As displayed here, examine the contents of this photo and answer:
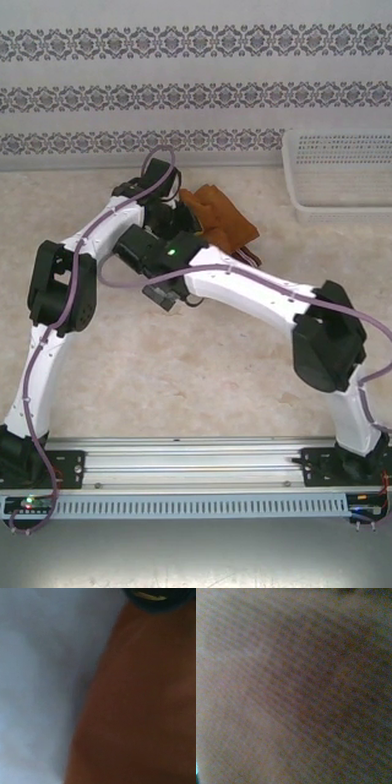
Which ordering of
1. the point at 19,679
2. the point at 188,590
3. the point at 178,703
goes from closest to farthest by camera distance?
the point at 188,590
the point at 178,703
the point at 19,679

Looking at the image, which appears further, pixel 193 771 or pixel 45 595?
pixel 45 595

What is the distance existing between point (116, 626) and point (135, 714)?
8.0cm

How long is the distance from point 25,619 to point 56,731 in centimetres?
7.7

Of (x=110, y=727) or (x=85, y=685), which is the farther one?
(x=85, y=685)

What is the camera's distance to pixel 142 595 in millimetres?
179

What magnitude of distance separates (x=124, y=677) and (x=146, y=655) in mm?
17

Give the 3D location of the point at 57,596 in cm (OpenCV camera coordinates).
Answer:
(-2.7, -5.9, 22.7)

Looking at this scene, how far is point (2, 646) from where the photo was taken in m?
0.21

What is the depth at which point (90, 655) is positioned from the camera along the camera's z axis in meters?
0.24

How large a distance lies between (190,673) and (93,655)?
92 millimetres

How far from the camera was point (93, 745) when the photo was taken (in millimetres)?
182

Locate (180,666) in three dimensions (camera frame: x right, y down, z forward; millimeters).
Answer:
(41, -10, 169)

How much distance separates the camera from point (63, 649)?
231mm

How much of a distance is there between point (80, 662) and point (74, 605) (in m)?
0.04

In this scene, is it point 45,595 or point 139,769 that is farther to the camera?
point 45,595

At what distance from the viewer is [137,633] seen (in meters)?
0.19

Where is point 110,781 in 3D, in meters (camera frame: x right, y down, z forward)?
(0.006, 0.049, 0.172)

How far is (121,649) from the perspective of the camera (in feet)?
0.65

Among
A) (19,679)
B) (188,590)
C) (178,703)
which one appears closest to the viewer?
(188,590)

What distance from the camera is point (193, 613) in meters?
0.17

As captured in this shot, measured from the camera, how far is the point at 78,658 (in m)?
0.24

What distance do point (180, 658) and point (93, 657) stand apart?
0.09m
